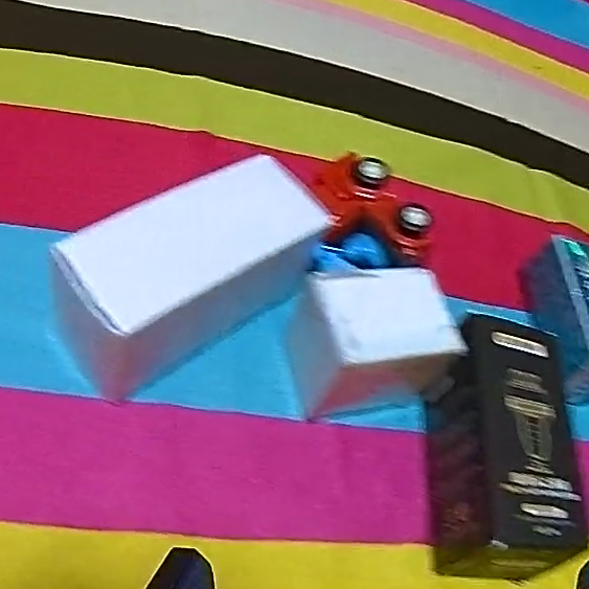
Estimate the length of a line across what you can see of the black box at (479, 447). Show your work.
True span ≈ 4.9 cm
Opposite edges: (428, 453), (572, 439)
Apparent span = √((572 - 428)² + (453 - 439)²) = 145 px
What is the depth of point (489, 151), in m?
0.35
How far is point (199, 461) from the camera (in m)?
0.19
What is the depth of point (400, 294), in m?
0.20
